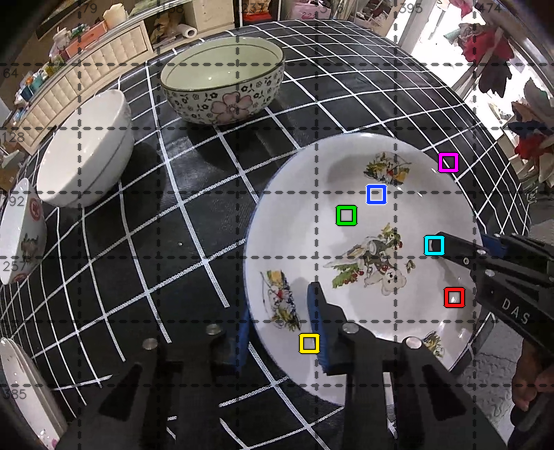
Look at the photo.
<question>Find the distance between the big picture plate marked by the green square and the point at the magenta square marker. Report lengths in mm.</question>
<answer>Best guess: 166 millimeters.</answer>
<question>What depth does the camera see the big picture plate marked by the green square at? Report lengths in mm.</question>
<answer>It's about 140 millimeters away.</answer>
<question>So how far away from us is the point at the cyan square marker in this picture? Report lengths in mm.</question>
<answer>Roughly 133 millimeters.</answer>
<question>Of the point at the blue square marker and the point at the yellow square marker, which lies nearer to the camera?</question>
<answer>That's the point at the yellow square marker.</answer>
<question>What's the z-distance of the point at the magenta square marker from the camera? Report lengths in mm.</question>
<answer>About 176 millimeters from the camera.</answer>
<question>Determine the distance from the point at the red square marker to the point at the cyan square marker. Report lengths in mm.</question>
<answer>I'd say 46 millimeters.</answer>
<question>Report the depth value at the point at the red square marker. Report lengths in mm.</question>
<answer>It's roughly 118 millimeters from the lens.</answer>
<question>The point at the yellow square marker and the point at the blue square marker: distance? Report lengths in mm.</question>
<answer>Somewhere around 113 millimeters.</answer>
